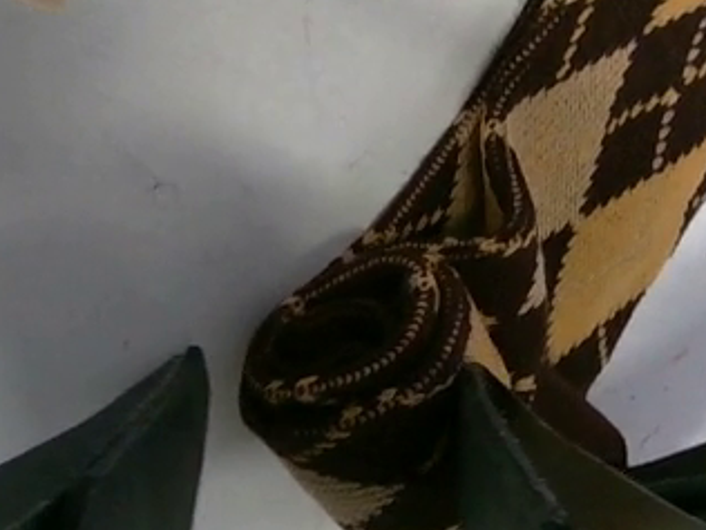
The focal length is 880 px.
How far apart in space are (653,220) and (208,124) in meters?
0.11

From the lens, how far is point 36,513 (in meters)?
0.08

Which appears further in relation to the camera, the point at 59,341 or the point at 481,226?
the point at 481,226

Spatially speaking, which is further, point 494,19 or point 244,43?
point 494,19

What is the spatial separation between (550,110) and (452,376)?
5.8cm

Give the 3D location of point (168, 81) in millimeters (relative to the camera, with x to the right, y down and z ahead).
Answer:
(-27, -27, 128)

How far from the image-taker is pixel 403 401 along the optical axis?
14.0 centimetres

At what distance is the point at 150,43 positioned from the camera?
0.408 ft

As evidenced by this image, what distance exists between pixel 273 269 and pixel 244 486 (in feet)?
0.16

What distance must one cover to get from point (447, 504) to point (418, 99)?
0.235 ft

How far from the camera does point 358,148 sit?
152 mm

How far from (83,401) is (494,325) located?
2.86 inches

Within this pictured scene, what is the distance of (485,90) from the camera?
159 millimetres

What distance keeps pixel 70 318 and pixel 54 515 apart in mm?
60

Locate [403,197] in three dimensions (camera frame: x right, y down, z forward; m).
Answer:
(0.009, -0.012, 0.160)

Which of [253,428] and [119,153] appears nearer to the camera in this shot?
[119,153]

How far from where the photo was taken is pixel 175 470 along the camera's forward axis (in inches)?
4.88

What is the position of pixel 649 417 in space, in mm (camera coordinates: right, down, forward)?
(84, 43, 245)

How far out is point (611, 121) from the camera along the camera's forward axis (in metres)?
0.18

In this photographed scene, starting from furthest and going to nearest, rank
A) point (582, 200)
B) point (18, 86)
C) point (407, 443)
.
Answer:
1. point (582, 200)
2. point (407, 443)
3. point (18, 86)

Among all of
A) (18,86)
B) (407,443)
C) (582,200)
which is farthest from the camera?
(582,200)

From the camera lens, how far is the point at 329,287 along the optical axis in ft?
0.50

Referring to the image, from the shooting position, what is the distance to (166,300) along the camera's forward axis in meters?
0.14
